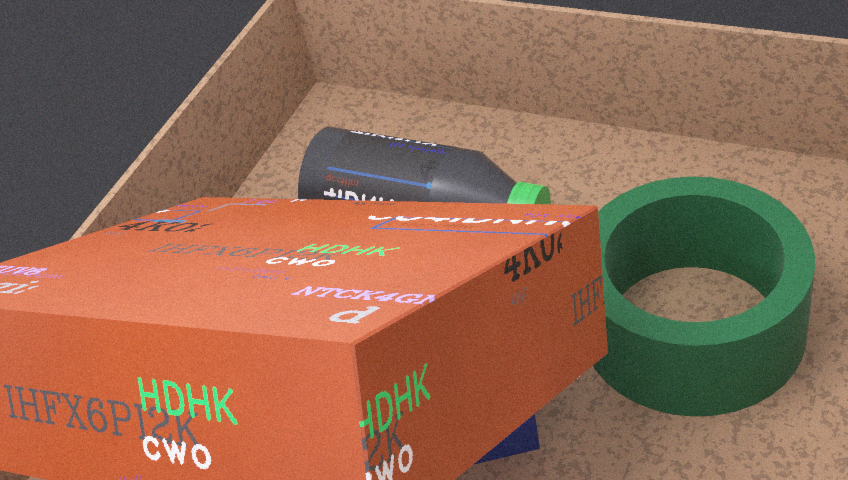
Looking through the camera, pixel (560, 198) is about 25 inches away.
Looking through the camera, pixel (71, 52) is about 32 inches away.
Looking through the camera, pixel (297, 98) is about 28 inches away.
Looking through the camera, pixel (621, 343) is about 20 inches away.
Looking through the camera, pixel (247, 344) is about 13 inches away.
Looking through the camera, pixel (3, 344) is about 15 inches away.
